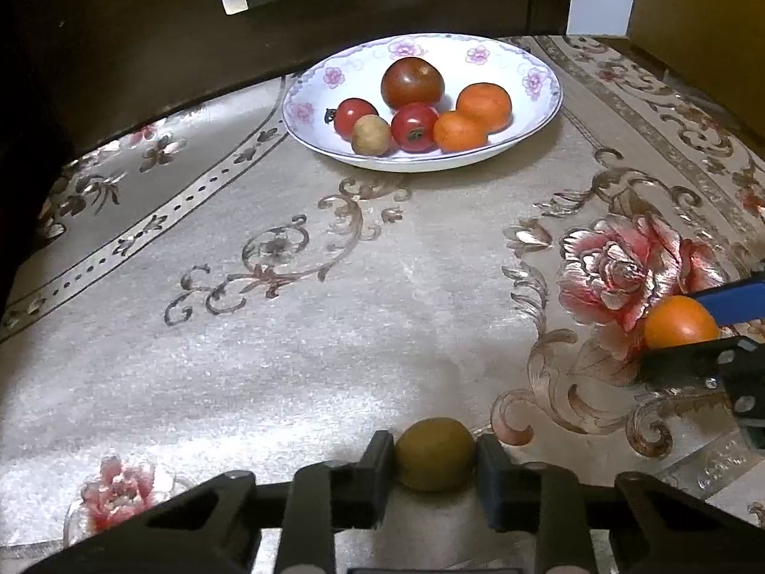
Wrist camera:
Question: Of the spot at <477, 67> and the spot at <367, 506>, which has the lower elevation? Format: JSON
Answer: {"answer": "spot at <477, 67>"}

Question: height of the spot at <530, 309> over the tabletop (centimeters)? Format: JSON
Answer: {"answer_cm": 0.0}

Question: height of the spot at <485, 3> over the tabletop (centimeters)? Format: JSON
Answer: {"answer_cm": 4.5}

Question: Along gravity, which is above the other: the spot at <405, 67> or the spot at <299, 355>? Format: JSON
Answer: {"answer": "spot at <405, 67>"}

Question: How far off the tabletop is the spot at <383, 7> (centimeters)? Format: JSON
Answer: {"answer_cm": 5.3}

